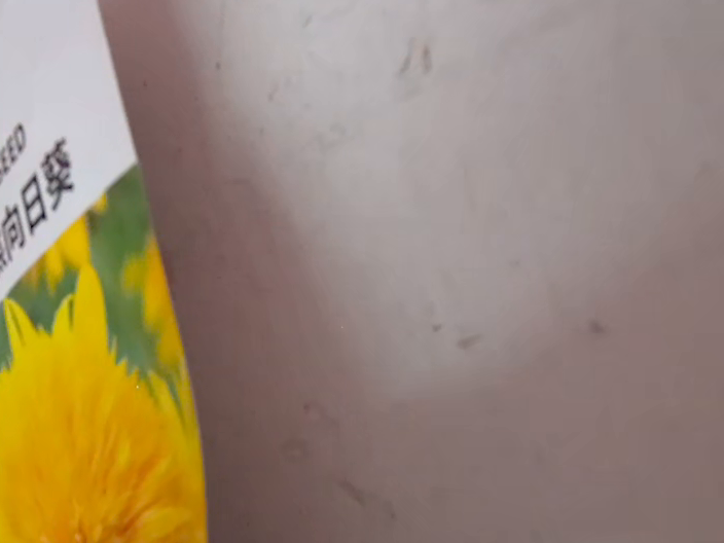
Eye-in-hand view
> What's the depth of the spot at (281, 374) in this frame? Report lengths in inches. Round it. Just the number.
4
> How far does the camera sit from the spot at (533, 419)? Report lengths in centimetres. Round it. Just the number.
9
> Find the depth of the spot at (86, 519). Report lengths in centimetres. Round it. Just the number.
10
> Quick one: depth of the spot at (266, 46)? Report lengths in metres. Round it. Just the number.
0.10
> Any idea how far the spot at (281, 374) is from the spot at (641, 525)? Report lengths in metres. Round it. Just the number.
0.05
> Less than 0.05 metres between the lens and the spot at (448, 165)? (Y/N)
N
